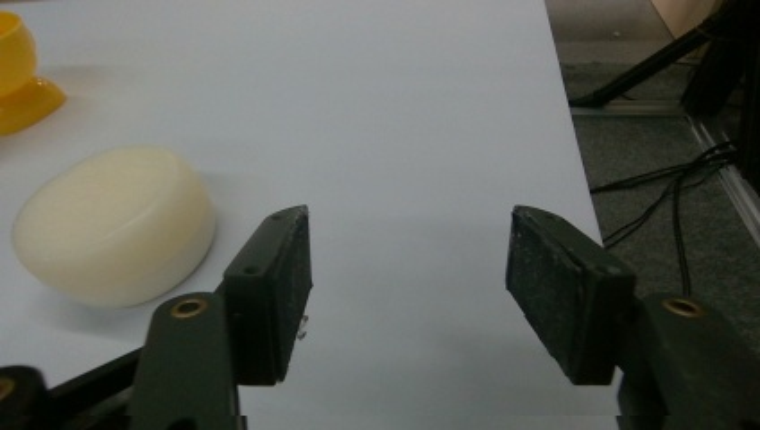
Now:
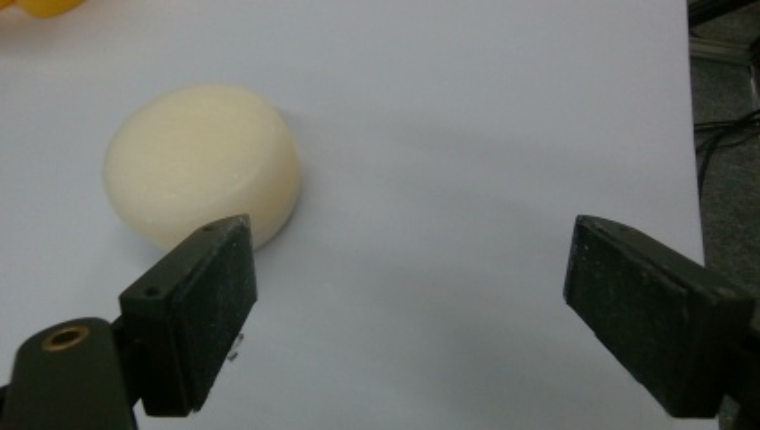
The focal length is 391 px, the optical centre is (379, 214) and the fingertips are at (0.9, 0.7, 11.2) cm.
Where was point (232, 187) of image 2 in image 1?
[129, 221]
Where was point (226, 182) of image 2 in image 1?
[125, 218]
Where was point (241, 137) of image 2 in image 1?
[143, 180]
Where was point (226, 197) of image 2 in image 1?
[123, 230]
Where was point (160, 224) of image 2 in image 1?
[56, 261]
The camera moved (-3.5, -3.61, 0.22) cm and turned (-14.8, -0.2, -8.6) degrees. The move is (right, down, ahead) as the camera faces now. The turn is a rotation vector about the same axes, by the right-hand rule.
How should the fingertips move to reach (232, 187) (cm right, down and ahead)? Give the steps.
In image 1: (129, 221)
Lens distortion: small
With the camera's turn undone = (129, 221) rotated by (14.8, 0.2, 8.6) degrees = (130, 79)
Disparity in y = 79 - 187 = -108 px
Pixels from centre = 79 - 214 = -135 px
Depth = (focal length × move down - pixels from centre × move ahead) / disparity = (391 × (-3.61) - (-135) × 0.22) / (-108) = (-1411.51 - (-29.7)) / (-108) = -1381.81 / (-108) = 12.8 cm
Right of the camera = (x - centre x) × depth / focal length = (232 - 379) × 12.8 / 391 = -4.8 cm
Down from the camera = (y - centre y) × depth / focal length = (187 - 214) × 12.8 / 391 = -0.9 cm
From the fingertips = (right, down, depth) - fingertips = (-4.8, -0.9, 12.8) - (0.9, 0.7, 11.2) = (-5.7, -1.6, 1.6) cm
Between the fingers? no
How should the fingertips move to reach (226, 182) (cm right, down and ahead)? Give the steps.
In image 1: (125, 218)
Lens distortion: small
With the camera's turn undone = (125, 218) rotated by (14.8, 0.2, 8.6) degrees = (126, 75)
Disparity in y = 75 - 182 = -107 px
Pixels from centre = 75 - 214 = -139 px
Depth = (focal length × move down - pixels from centre × move ahead) / disparity = (391 × (-3.61) - (-139) × 0.22) / (-107) = (-1411.51 - (-30.58)) / (-107) = -1380.93 / (-107) = 12.9 cm
Right of the camera = (x - centre x) × depth / focal length = (226 - 379) × 12.9 / 391 = -5.0 cm
Down from the camera = (y - centre y) × depth / focal length = (182 - 214) × 12.9 / 391 = -1.1 cm
From the fingertips = (right, down, depth) - fingertips = (-5.0, -1.1, 12.9) - (0.9, 0.7, 11.2) = (-5.9, -1.8, 1.7) cm
Between the fingers? no
